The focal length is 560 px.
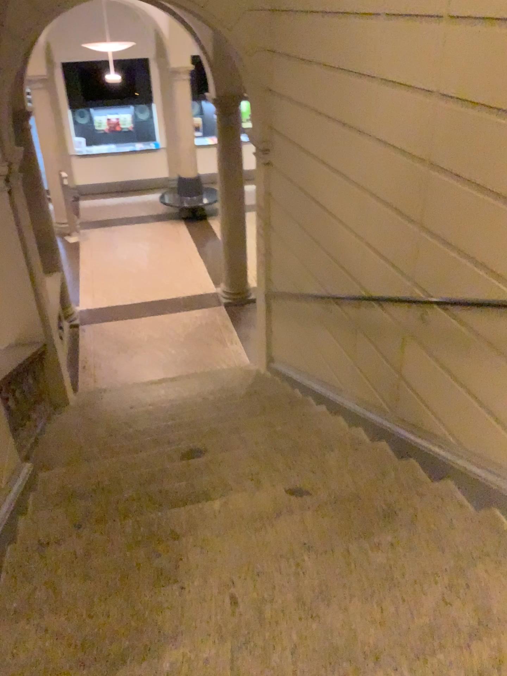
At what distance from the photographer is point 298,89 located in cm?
414

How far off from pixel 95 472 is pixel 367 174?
98.4 inches

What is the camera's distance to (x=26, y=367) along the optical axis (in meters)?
4.70

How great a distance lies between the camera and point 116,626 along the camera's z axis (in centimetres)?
203

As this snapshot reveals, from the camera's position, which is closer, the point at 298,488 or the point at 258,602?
the point at 258,602

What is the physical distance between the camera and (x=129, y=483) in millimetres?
3379

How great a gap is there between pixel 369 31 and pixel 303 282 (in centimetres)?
209

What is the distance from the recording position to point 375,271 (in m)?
3.40

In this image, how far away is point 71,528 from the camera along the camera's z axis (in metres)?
2.86

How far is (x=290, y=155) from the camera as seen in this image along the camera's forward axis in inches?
180

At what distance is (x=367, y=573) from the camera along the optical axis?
85.0 inches

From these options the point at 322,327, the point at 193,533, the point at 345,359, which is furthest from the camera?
the point at 322,327

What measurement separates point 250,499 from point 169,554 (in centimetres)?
60

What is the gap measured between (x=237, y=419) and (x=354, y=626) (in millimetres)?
2664

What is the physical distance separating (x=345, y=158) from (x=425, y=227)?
97 centimetres

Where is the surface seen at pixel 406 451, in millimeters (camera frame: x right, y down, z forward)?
(895, 701, 3277)

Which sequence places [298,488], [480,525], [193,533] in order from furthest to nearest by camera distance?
[298,488]
[193,533]
[480,525]

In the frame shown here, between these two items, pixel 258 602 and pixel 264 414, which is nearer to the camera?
pixel 258 602

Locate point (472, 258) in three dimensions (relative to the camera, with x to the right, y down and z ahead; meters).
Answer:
(0.95, -0.31, 2.43)

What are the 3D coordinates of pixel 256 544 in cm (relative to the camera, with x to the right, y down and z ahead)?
(2, 93, 247)

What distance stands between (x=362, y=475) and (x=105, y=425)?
2.45 metres

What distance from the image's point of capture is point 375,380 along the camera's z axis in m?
3.65
